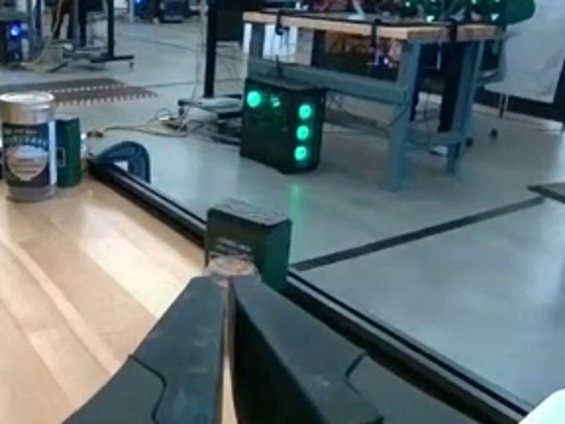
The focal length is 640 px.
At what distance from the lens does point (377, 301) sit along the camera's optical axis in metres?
2.443

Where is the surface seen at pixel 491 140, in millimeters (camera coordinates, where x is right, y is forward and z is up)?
(1450, 4931, 515)

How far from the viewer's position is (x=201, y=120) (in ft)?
15.150

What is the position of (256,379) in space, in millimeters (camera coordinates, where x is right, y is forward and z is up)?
(-4, 87, -23)

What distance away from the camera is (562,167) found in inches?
172.35

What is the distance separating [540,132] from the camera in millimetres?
5225

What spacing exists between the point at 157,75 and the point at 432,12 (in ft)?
8.114

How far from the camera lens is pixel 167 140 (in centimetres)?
432.1

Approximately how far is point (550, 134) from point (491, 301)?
3094mm

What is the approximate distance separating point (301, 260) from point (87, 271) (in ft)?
7.238

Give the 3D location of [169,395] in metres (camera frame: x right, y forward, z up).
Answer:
(-0.012, 0.065, -0.019)

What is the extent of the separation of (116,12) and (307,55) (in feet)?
6.951

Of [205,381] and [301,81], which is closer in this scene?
[205,381]

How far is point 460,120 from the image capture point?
3978 millimetres

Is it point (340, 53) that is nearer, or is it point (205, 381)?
point (205, 381)

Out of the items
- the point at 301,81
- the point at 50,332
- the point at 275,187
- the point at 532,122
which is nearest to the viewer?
the point at 50,332

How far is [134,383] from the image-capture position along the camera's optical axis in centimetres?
6.7

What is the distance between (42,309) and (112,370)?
0.317 feet

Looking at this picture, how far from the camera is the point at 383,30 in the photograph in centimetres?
324.3

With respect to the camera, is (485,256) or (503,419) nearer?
(503,419)

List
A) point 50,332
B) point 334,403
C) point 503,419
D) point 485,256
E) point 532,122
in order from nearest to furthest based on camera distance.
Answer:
point 334,403 → point 503,419 → point 50,332 → point 485,256 → point 532,122

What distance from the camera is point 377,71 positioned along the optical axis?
3852 mm

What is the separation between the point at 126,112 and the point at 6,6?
4.785ft
